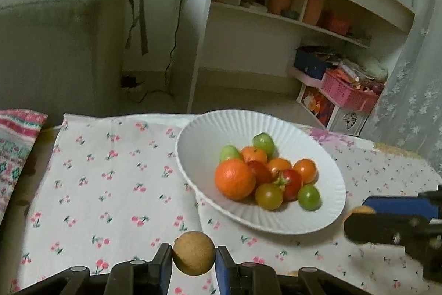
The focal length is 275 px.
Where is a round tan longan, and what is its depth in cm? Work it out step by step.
Location: (193, 257)
Opposite edges: (194, 231), (194, 276)
Size in pixels = 276 - 231 = 45 px
Physical size ≈ 2.4 cm
Depth = focal length × physical size / size in pixels = 275 × 2.4 / 45 = 14.7 cm
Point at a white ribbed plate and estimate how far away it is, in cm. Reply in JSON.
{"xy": [201, 154], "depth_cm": 31.6}
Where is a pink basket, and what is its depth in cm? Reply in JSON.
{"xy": [348, 91], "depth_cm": 101.4}
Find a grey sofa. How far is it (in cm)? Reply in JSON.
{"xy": [54, 43], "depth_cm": 27.6}
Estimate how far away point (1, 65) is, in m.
0.28
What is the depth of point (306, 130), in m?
0.47
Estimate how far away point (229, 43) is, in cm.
116.0
